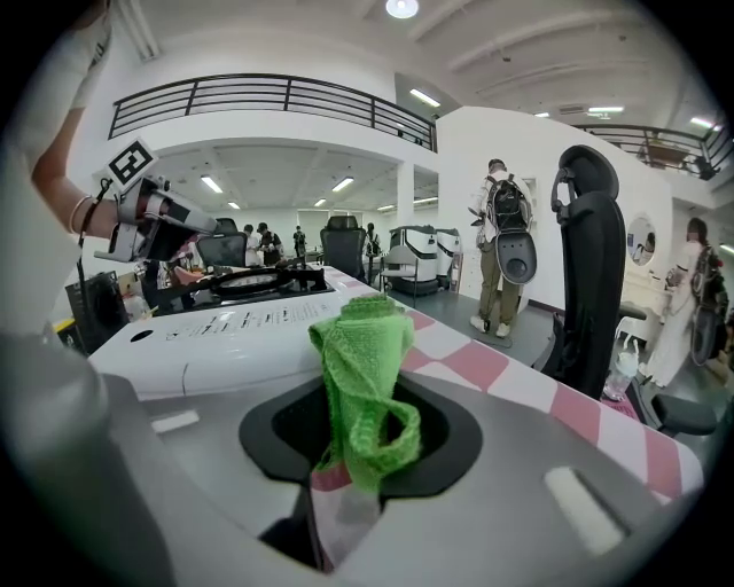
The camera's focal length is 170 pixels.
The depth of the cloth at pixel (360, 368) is 0.07 meters.
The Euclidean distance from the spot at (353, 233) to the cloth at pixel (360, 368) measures 1.91 meters.
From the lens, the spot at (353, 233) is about 1.88 meters away.
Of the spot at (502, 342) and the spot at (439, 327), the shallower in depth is the spot at (439, 327).
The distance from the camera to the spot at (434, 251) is 2.53 meters.
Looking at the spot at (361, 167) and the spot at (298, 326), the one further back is the spot at (361, 167).
